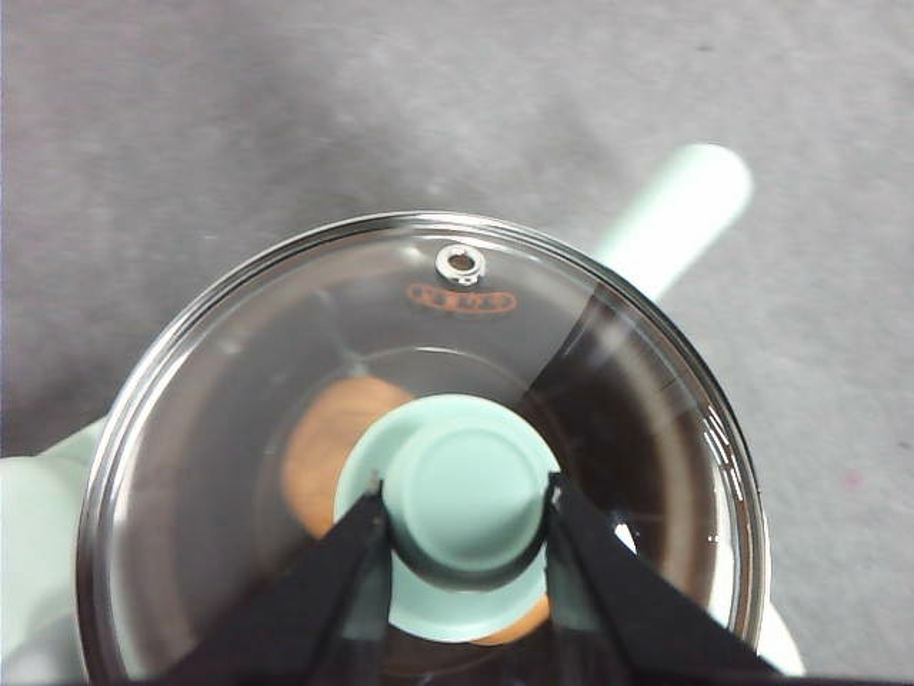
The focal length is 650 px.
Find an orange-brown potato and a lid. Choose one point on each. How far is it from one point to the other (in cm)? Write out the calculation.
Orange-brown potato: at (332, 448), depth ≈ 18.1 cm
Lid: at (430, 316), depth ≈ 18.3 cm
Offset across the image ≈ 4.6 cm
Depth offset = 18.3 − 18.1 = 0.2 cm
Distance = √(offset across the image² + depth offset²) = √(4.6² + 0.2²) = 4.6 cm
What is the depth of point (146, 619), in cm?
15.0
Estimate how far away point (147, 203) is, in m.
0.330
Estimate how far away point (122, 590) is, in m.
0.149
